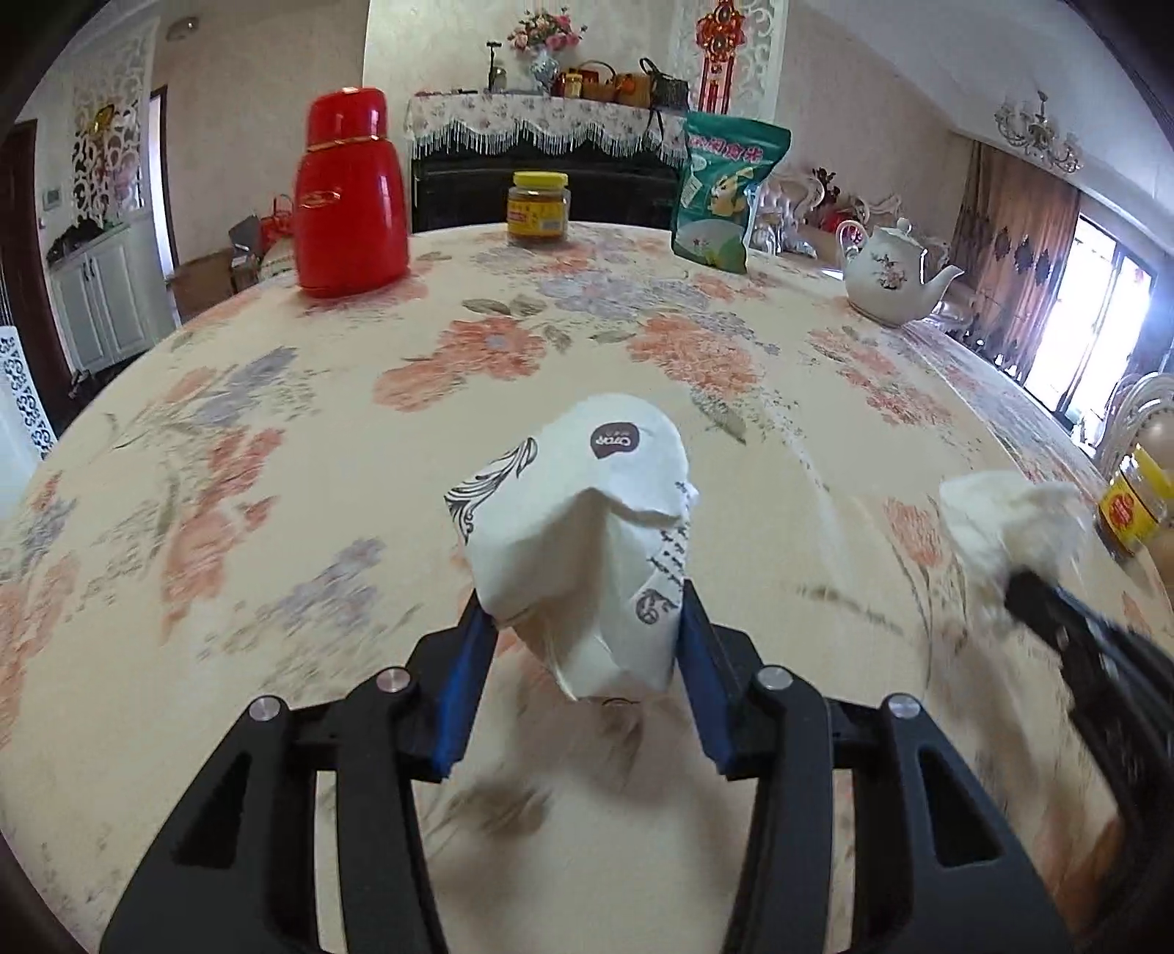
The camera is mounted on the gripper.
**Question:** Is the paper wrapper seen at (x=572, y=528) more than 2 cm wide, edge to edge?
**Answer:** yep

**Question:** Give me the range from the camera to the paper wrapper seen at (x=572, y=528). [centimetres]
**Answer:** 10.4 cm

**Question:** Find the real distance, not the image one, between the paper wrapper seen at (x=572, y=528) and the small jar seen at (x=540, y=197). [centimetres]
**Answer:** 58.3 cm

